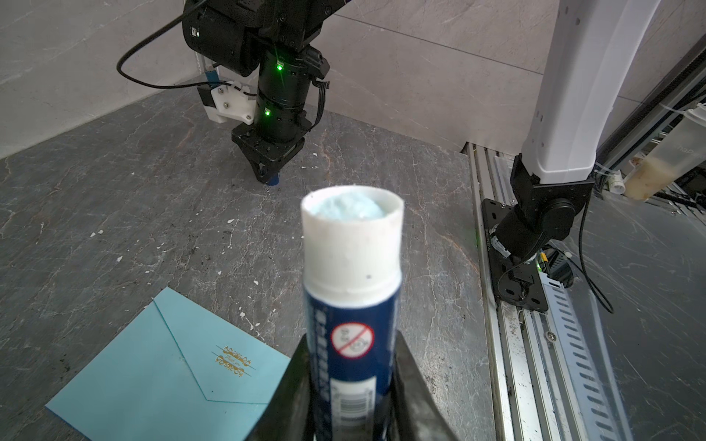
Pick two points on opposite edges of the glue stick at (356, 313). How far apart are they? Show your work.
Actual size ≈ 2.2 cm
Edges: (306, 313), (396, 313)
Apparent size = 396 - 306 = 90 px
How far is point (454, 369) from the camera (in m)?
0.271
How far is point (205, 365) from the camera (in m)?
0.233
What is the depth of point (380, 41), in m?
0.555
